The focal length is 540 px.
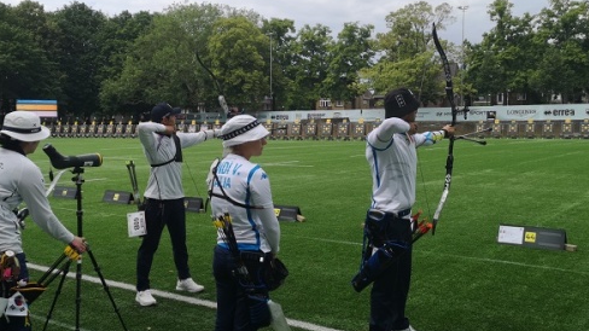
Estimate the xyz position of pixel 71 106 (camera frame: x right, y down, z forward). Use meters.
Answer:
(-31.58, -8.32, 77.86)

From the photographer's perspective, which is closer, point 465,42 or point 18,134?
point 18,134

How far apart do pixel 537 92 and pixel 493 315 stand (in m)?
61.3

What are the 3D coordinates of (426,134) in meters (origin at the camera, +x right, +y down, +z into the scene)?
(1.32, -0.31, 5.40)

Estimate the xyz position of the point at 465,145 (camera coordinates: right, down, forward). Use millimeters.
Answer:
(10386, -1211, 32775)

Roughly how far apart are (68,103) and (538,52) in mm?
61589

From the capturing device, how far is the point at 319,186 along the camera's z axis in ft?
51.2

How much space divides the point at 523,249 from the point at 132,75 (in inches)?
2559

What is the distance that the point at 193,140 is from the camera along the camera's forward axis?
669cm

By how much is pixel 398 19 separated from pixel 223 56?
64.8 ft

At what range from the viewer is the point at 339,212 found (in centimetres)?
1160

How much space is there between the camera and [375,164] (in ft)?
15.4

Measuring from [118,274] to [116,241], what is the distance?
2.04 meters

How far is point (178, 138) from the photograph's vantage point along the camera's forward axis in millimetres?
6557

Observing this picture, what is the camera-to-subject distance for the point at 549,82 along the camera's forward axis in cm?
5674

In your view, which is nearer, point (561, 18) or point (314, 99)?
point (561, 18)

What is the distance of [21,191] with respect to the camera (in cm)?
357

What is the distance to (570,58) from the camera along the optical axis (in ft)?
186

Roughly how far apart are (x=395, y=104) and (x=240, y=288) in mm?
2002

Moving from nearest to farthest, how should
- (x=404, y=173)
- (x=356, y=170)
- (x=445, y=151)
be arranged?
(x=404, y=173)
(x=356, y=170)
(x=445, y=151)

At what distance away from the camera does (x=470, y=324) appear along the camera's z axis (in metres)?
5.37

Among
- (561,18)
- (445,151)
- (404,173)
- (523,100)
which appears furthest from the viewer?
(523,100)
